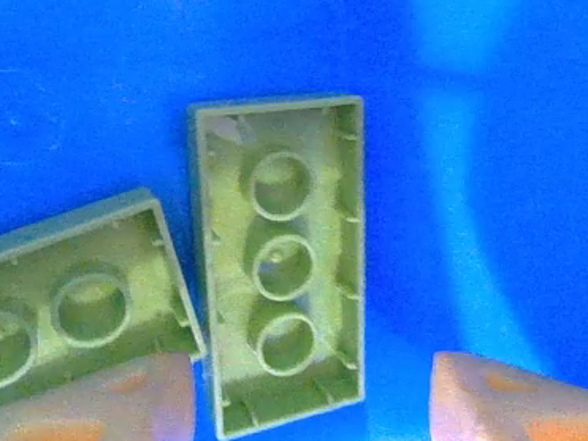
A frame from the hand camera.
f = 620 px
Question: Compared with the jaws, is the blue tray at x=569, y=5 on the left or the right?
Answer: Right

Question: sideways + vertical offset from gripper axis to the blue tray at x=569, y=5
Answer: Right: 3.1 centimeters, then up: 5.5 centimeters

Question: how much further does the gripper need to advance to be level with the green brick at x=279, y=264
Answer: ~3.1 centimeters

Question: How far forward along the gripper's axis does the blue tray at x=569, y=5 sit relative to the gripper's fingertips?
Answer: ~0.6 centimeters

